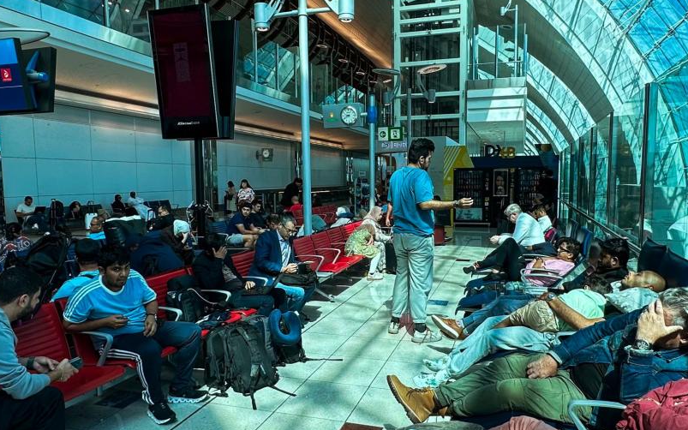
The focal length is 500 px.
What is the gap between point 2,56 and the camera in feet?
18.8

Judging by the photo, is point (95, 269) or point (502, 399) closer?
point (502, 399)

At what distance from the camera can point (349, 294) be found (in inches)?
296

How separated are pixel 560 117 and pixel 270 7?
135 feet

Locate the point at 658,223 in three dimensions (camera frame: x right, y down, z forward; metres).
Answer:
(3.06, 0.08, 4.81)

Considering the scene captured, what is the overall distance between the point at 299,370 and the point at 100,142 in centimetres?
1483

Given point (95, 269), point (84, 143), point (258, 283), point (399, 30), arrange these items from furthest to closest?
point (399, 30) > point (84, 143) > point (258, 283) > point (95, 269)

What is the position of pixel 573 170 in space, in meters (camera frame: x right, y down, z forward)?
(6.51, -1.26, 14.11)

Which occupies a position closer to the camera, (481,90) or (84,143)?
(84,143)

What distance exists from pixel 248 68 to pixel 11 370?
16.6 metres

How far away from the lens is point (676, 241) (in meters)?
4.33

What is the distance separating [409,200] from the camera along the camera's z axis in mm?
5139

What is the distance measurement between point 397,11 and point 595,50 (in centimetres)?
1053

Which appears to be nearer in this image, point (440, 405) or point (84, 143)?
point (440, 405)

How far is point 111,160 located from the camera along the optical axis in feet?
56.3

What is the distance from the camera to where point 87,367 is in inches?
141

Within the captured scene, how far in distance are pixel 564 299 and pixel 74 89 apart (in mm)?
15716

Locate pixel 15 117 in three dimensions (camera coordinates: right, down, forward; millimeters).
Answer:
(-8706, -2569, 13683)

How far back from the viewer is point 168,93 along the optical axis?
598cm

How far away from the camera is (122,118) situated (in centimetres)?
1764

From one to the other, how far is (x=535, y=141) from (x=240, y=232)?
228 feet

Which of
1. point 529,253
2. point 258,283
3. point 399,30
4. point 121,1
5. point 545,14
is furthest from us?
point 399,30

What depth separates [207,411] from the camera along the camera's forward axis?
3.67 m
